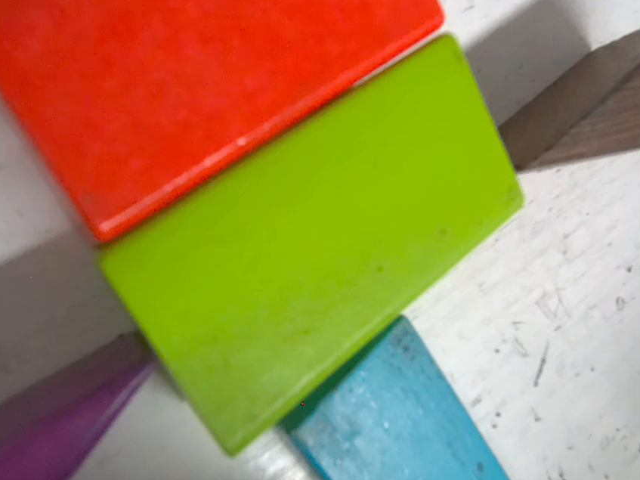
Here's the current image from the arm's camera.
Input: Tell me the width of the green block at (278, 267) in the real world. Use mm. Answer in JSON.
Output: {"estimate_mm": 29}
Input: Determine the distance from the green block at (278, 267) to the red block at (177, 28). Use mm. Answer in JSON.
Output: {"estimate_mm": 30}
